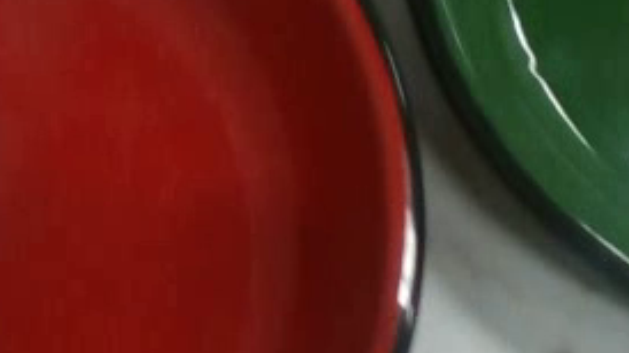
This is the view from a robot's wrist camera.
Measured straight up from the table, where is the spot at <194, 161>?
About 0.0 cm

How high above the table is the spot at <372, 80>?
About 3.2 cm

